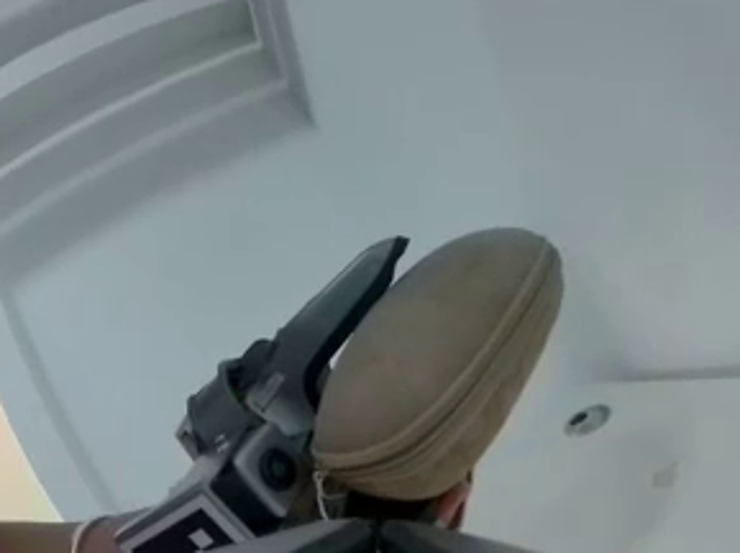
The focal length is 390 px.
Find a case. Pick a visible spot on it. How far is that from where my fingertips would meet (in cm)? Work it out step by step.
Where the fingertips would meet: at (354, 513), depth ~ 10.7 cm
Case: at (444, 349), depth ~ 13.1 cm
Forward = object depth - fingertip depth = 13.1 - 10.7 = 2.4 cm
Right of the fingertips ~ 2.9 cm
Down from the fingertips ~ -4.7 cm
Straight-line distance = sqrt(forward**2 + right**2 + down**2) = sqrt(2.4**2 + 2.9**2 + (-4.7)**2) = 6.0 cm
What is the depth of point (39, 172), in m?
0.819
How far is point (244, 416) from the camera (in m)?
0.166
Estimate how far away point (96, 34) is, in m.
0.736
